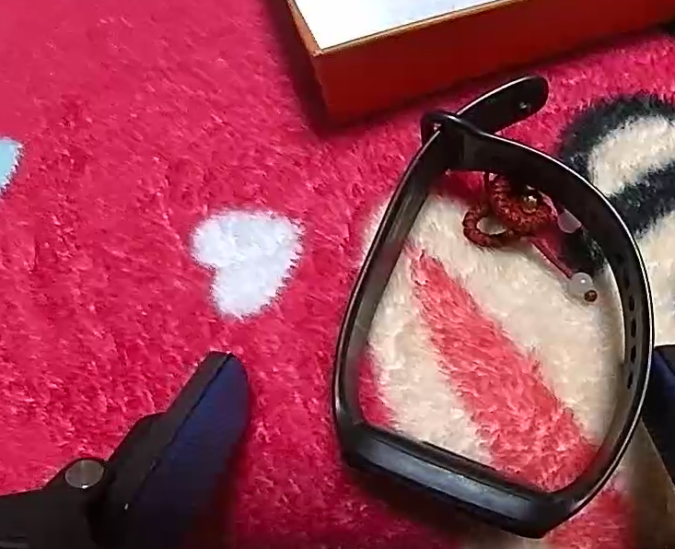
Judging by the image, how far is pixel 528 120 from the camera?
14.6cm

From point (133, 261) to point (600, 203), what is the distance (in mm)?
125

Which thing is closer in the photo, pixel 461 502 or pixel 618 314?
pixel 461 502

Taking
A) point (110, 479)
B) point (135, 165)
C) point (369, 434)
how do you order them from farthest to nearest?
1. point (135, 165)
2. point (369, 434)
3. point (110, 479)

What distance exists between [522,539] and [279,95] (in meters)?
0.138

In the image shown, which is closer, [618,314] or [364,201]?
[618,314]

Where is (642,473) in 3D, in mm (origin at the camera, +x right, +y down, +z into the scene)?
(66, 48, 109)

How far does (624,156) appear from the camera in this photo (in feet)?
0.445

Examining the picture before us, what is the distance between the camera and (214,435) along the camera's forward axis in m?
0.107

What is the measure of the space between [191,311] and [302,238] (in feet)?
0.117

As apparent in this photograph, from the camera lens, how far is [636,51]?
0.147 meters

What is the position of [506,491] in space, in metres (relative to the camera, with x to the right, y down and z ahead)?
(0.029, 0.041, 0.097)

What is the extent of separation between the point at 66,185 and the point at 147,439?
11.5 cm

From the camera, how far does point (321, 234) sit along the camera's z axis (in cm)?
14.7

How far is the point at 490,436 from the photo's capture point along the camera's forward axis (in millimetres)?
121

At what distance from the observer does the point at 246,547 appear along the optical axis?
0.124 metres

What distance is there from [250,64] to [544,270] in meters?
0.112

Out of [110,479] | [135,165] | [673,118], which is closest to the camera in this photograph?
[110,479]

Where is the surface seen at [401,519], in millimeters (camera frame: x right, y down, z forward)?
(12, 55, 119)

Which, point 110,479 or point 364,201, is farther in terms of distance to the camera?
point 364,201

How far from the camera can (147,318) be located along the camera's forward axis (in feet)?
0.491

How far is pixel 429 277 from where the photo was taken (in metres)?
0.136

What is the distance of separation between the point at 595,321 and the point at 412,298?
4.4cm
